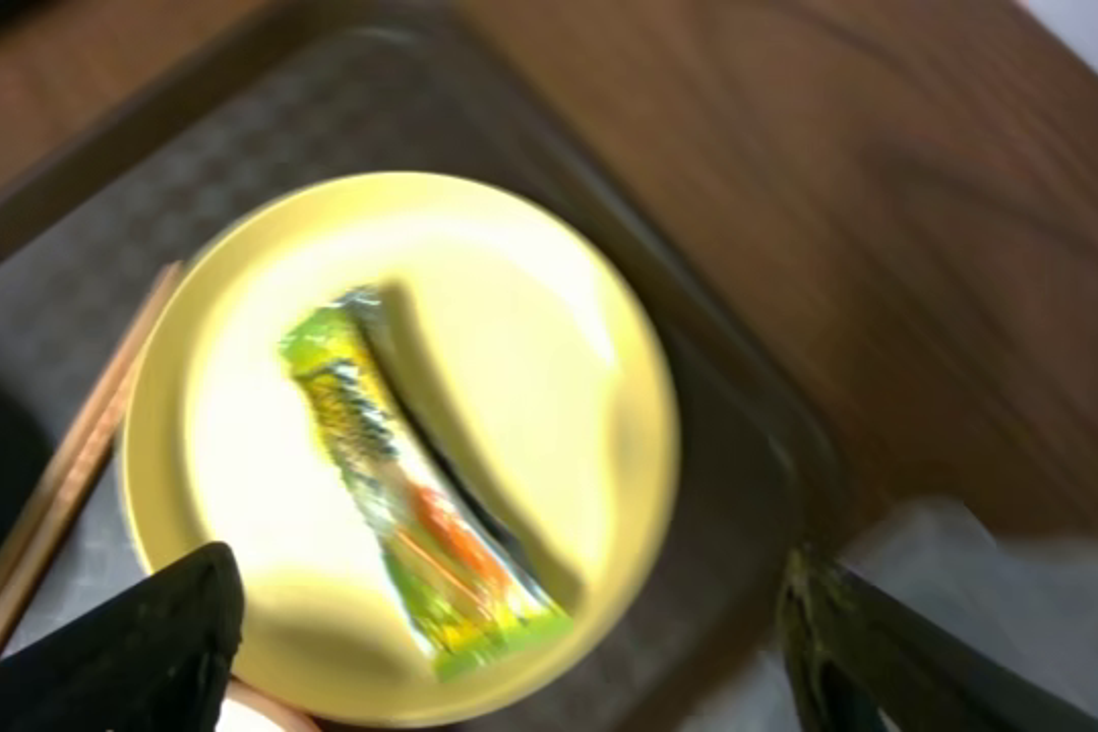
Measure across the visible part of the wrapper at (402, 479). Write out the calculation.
Real size ≈ 13.5 cm
Endpoints: (307, 318), (506, 654)
Size in the image = √((506 - 307)² + (654 - 318)²) = 391 px
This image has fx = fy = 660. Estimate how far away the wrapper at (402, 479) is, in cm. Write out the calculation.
Depth = focal length × real size / size in the image = 660 × 13.5 / 391 = 22.8 cm
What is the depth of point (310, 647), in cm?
22.3
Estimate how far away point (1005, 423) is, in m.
0.257
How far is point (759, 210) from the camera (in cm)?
26.3
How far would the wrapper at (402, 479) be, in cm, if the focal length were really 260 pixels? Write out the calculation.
Depth = focal length × real size / size in the image = 260 × 13.5 / 391 = 9.0 cm
